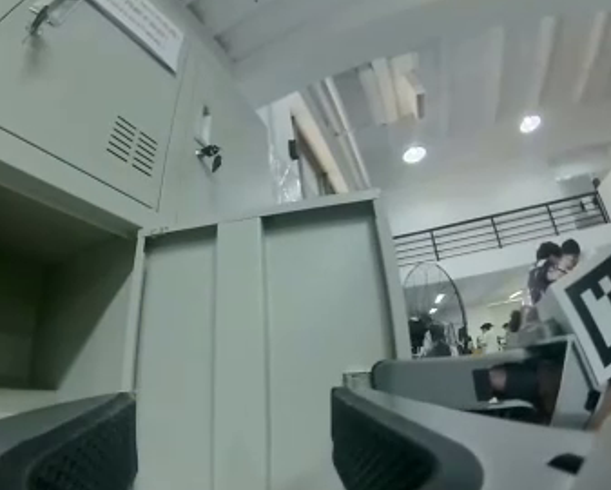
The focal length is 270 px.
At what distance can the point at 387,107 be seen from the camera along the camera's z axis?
4.757m

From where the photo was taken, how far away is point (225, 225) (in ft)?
0.785

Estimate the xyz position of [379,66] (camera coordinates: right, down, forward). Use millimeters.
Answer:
(1263, -2789, 4030)

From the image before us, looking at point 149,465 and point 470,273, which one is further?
point 470,273

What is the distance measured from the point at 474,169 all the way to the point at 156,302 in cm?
689.0

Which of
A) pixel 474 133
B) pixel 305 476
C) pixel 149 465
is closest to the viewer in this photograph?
pixel 305 476

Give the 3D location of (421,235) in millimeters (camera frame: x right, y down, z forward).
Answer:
(2675, -246, 6349)

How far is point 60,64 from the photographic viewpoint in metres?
0.194

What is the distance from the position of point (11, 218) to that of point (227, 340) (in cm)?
32.6

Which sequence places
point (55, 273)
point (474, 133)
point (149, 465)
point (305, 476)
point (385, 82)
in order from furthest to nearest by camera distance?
1. point (474, 133)
2. point (385, 82)
3. point (55, 273)
4. point (149, 465)
5. point (305, 476)

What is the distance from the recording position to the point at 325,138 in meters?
4.960

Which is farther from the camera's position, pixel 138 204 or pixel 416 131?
pixel 416 131

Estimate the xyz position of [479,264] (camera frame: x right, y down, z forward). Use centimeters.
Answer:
(364.1, 34.2, 550.5)

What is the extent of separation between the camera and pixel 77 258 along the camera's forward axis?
352 millimetres

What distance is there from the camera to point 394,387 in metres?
0.169

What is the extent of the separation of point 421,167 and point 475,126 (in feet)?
4.655

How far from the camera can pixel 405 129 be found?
509.4 centimetres

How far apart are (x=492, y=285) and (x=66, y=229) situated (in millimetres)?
6399

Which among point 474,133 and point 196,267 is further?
point 474,133

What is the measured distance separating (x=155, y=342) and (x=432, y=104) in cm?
553.3

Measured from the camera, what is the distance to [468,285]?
5378mm

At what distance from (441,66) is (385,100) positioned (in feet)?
3.578

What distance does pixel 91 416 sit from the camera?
0.046 m
